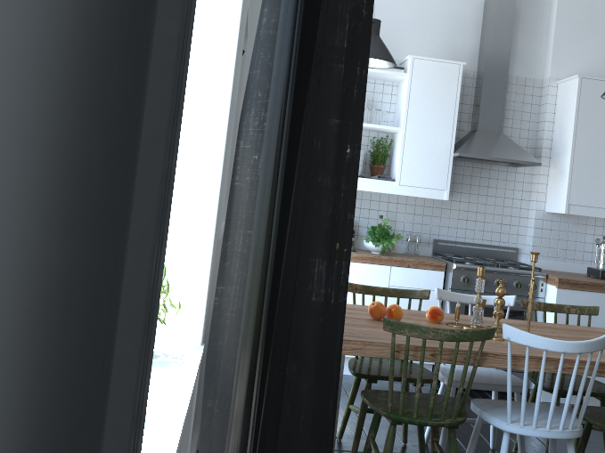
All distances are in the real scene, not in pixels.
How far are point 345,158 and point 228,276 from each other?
2.16 ft

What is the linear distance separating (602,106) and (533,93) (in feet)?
2.11

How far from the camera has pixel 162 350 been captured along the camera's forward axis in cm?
237

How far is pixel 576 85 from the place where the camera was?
5.67m

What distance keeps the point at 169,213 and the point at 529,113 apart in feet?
18.7

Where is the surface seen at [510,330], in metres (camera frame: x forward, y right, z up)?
(3.11, 0.83, -0.41)

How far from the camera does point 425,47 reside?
6082 millimetres

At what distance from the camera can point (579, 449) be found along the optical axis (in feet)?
11.7

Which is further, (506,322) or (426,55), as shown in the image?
(426,55)

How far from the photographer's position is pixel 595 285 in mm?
5408

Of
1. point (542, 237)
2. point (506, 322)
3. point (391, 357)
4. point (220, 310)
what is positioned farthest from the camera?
point (542, 237)

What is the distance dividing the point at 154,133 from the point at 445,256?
5.22 meters

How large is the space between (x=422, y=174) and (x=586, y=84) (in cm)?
140

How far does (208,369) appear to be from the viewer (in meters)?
1.14

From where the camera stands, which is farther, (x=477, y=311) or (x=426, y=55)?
(x=426, y=55)

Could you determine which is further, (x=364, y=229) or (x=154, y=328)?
(x=364, y=229)

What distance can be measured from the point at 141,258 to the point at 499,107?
18.1 feet

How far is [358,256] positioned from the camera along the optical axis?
561 cm

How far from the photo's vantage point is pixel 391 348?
310 centimetres

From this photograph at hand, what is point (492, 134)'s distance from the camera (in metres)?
5.91

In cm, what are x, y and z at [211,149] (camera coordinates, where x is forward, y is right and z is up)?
(245, -28, 24)

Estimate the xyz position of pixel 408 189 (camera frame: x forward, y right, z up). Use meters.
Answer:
(5.75, 0.78, 0.28)

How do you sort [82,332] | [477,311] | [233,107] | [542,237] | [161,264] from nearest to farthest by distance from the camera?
[82,332] < [161,264] < [233,107] < [477,311] < [542,237]
